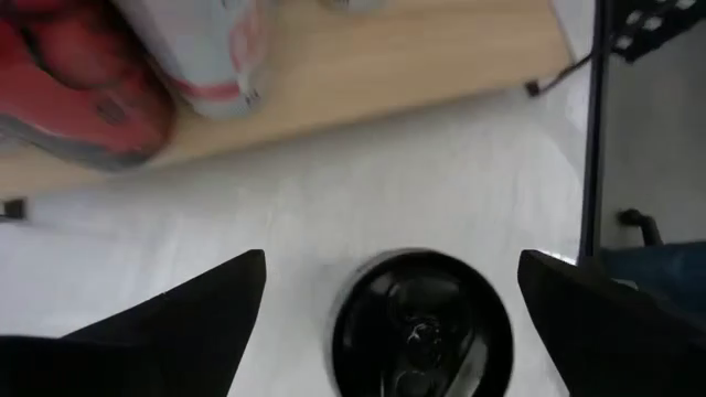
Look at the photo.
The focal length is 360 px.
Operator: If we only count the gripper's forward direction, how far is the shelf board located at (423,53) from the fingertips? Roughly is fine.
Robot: 17 centimetres or so.
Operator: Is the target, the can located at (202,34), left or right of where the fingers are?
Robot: Left for the can located at (202,34).
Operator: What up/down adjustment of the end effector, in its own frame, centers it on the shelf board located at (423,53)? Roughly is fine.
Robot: The gripper should go 7 centimetres up.
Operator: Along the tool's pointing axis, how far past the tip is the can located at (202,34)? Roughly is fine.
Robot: Approx. 5 centimetres.
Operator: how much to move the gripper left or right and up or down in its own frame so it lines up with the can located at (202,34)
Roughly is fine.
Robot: You'd move 7 centimetres left and 7 centimetres up.
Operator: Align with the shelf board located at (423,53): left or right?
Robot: It's right for the shelf board located at (423,53).
